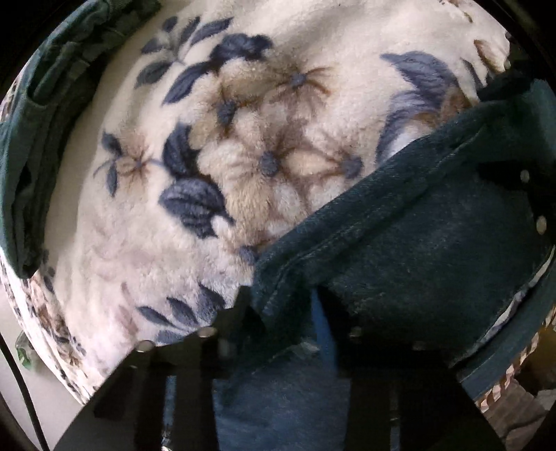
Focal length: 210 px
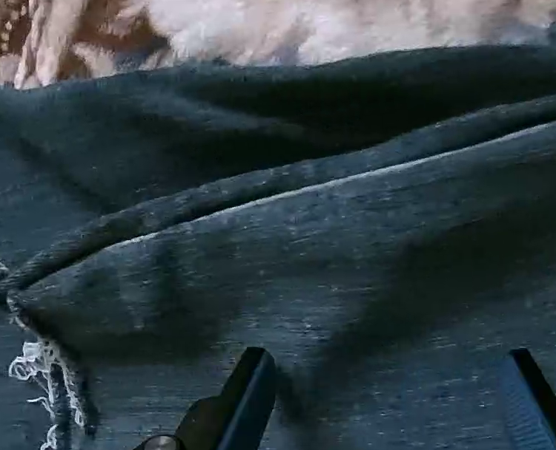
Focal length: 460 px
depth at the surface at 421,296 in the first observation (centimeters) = 14.0
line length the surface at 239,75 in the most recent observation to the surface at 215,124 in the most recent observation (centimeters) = 1.8
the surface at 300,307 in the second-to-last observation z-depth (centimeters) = 16.3
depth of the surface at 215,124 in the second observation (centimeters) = 15.5
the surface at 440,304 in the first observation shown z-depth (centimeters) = 13.5
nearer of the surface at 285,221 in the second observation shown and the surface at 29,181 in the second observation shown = surface at 285,221 in the second observation shown
